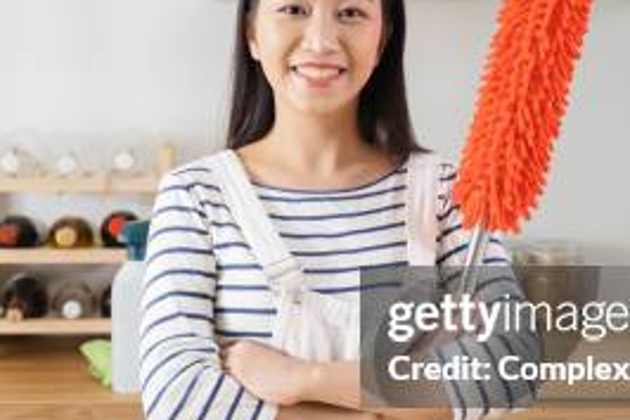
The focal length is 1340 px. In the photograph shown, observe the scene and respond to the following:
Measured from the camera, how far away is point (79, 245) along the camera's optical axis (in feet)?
7.75

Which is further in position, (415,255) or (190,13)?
(190,13)

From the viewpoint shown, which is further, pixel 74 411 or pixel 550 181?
pixel 550 181

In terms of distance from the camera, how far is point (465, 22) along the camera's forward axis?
260cm

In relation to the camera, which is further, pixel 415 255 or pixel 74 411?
pixel 74 411

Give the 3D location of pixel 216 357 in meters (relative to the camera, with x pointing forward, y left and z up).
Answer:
(1.33, 0.10, -0.15)

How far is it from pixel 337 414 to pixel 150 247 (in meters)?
0.26

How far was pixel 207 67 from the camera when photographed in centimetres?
255

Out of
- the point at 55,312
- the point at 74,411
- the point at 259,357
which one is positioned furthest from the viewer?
the point at 55,312

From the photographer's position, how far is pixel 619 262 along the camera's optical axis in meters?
2.65

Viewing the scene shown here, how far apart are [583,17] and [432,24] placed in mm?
1649

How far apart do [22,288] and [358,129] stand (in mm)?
1099

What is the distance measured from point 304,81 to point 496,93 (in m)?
0.40

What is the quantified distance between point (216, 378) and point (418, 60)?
1.41 m

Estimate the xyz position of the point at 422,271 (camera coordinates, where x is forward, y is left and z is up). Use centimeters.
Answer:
(140, -11, -6)

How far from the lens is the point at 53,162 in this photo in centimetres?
240

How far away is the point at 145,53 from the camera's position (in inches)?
99.9

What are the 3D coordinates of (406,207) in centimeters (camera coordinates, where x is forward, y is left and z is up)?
(141, -9, 0)

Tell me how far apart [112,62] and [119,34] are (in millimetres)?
56

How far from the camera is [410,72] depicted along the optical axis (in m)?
2.60

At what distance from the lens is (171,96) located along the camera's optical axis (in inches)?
100

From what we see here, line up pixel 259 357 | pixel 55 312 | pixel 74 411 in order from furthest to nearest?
1. pixel 55 312
2. pixel 74 411
3. pixel 259 357

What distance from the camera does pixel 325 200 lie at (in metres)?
1.41
